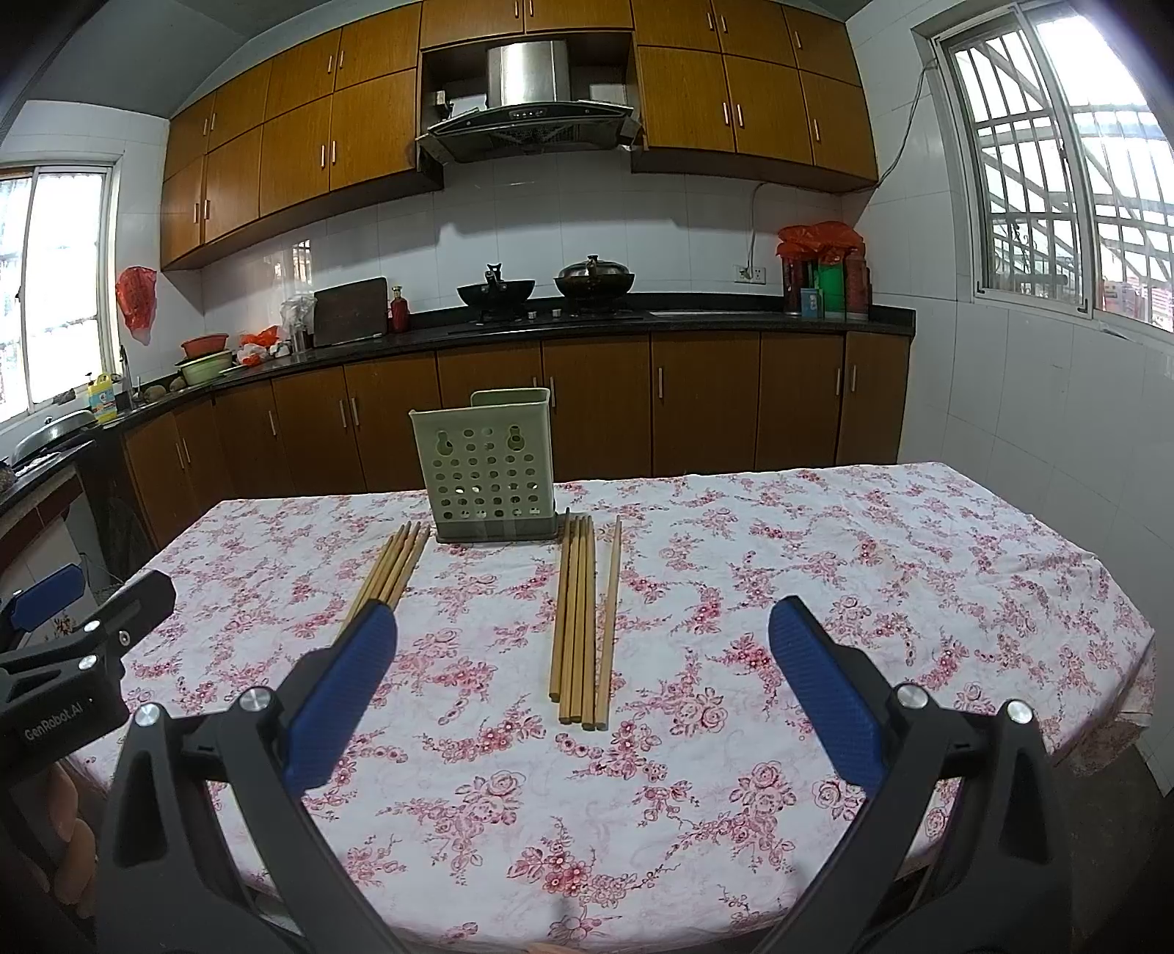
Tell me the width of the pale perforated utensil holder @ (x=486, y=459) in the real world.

~13.2cm

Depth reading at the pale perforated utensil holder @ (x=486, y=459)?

~42.9cm

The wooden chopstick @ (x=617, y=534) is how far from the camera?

~46.2cm

